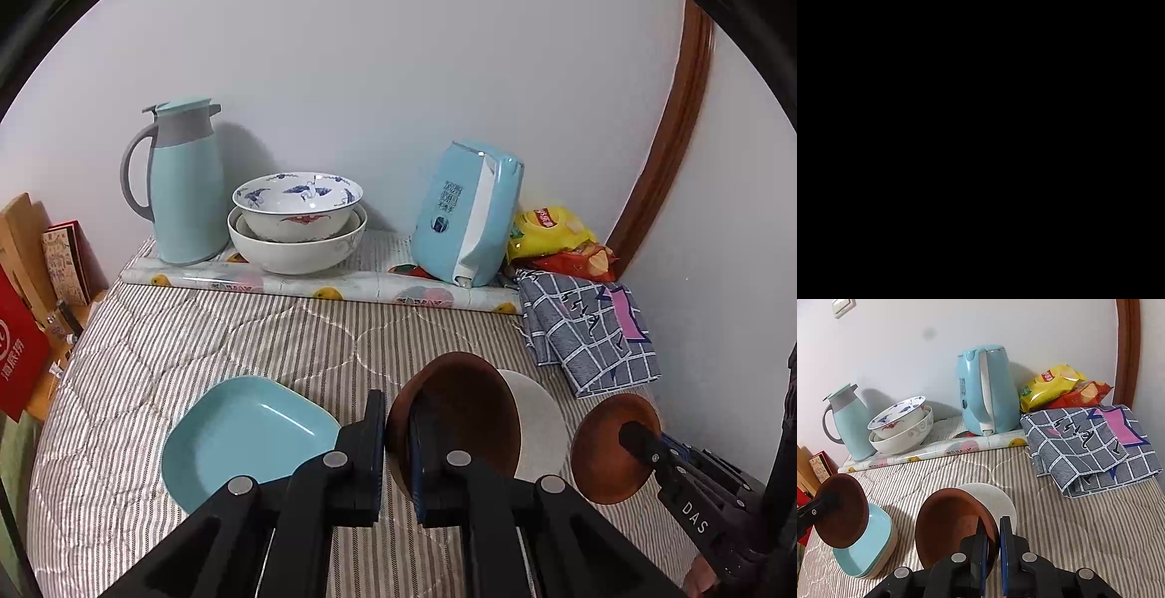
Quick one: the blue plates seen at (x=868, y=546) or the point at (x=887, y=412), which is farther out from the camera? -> The point at (x=887, y=412)
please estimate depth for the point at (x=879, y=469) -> 45.2 cm
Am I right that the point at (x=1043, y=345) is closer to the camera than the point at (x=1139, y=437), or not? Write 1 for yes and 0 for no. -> 0
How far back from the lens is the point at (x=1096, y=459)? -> 28.6 cm
